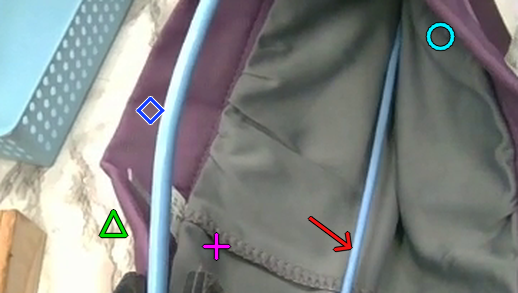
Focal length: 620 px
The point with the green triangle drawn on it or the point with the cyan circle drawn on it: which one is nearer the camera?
The point with the cyan circle drawn on it.
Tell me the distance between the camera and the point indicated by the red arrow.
Roughly 24.9cm.
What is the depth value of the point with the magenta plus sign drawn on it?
Roughly 23.6cm.
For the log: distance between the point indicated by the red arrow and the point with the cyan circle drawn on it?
Roughly 8.9cm.
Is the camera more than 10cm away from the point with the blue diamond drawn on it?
Yep.
